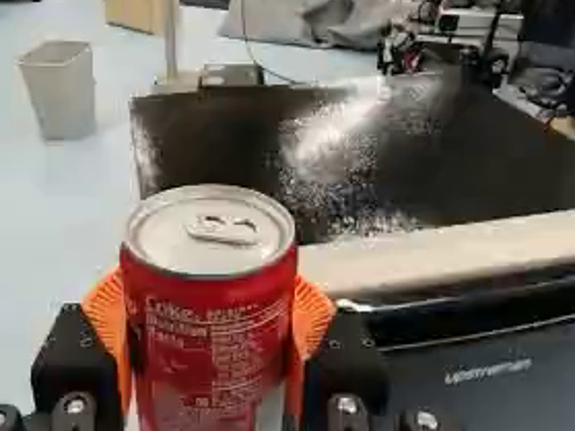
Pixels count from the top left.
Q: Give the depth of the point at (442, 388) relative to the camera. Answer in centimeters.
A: 39 centimeters.
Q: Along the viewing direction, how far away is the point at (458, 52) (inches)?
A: 97 inches.
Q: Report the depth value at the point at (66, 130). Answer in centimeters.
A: 213 centimeters.
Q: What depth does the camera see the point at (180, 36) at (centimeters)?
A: 357 centimeters.
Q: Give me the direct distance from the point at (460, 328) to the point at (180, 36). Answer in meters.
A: 3.61 meters.
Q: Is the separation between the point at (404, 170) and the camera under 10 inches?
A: No.
